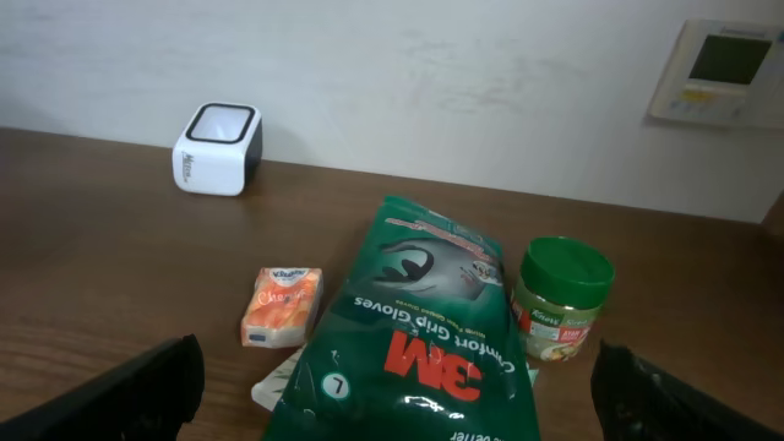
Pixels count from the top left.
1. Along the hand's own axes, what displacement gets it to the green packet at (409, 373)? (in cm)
right 1.1 cm / down 9.7 cm / forward 9.3 cm
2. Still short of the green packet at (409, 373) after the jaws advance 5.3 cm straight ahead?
yes
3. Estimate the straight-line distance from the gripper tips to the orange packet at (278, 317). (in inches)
about 9.1 in
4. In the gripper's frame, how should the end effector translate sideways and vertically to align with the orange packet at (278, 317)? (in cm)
left 8.6 cm / down 12.5 cm
